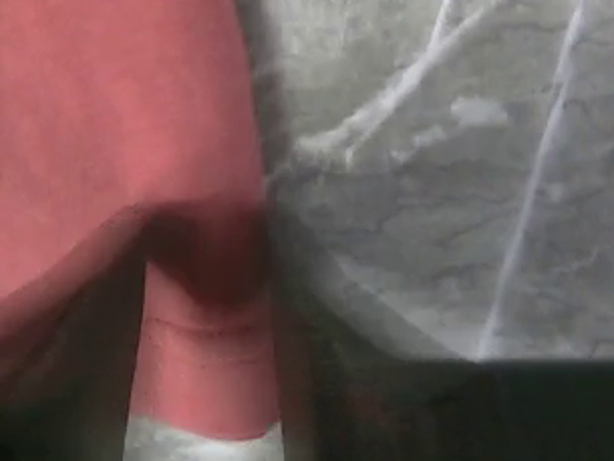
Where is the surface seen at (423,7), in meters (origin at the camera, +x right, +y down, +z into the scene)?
(0.020, -0.038, 0.132)

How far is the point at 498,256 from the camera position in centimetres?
14.5

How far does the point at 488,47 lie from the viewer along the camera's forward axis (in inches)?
5.16

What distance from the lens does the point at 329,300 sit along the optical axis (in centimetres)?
10.1

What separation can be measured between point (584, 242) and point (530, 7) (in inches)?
1.61

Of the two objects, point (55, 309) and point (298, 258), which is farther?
point (298, 258)

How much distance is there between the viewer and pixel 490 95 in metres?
0.134

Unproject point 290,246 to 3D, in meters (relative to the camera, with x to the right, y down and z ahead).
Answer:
(-0.003, 0.002, 0.125)

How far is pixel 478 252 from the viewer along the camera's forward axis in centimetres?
14.6

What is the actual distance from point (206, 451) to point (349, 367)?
11.8cm

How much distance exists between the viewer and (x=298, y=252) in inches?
4.83

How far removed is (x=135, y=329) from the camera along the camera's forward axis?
13.3 cm

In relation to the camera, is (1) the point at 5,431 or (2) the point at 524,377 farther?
(1) the point at 5,431

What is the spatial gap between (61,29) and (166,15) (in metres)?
0.021

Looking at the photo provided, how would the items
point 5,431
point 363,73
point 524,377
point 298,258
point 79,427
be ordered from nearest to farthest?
point 524,377
point 5,431
point 79,427
point 298,258
point 363,73

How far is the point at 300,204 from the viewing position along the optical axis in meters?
0.154

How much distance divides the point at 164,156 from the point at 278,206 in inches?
1.12

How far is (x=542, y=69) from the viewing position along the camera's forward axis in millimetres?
130

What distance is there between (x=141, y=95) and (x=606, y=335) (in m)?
0.090

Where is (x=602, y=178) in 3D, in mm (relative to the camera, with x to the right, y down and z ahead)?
(48, -9, 134)

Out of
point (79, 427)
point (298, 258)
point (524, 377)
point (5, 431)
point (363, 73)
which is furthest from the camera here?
point (363, 73)

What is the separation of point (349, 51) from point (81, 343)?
0.075m

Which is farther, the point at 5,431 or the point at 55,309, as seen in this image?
the point at 55,309
